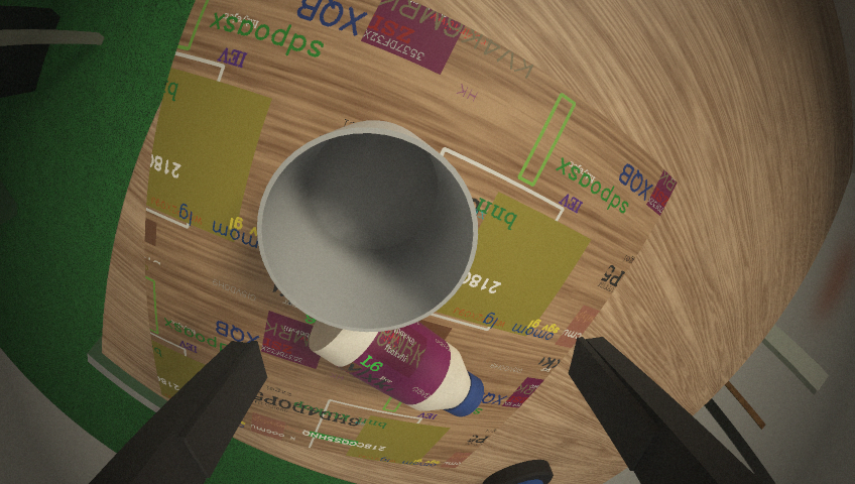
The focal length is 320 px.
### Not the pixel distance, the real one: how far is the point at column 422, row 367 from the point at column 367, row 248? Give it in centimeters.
Approx. 6.6 cm.

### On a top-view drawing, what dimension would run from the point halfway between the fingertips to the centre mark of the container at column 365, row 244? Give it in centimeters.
Approx. 3.1 cm.

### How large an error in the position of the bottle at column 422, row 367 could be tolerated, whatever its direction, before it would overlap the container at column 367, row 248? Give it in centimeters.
Approx. 0.9 cm.

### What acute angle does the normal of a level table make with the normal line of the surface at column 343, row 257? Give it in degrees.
Approx. 88 deg.

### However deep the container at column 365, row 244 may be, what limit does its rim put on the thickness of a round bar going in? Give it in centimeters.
Approx. 6.5 cm.

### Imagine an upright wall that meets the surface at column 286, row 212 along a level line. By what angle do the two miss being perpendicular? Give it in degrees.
Approx. 88 deg.

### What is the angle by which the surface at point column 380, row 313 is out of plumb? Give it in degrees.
Approx. 2 deg.

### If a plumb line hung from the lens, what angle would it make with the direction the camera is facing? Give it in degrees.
Approx. 26 deg.

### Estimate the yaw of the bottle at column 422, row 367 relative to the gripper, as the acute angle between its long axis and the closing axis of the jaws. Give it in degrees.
Approx. 47 deg.

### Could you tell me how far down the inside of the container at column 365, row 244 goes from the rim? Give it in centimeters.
Approx. 5.9 cm.

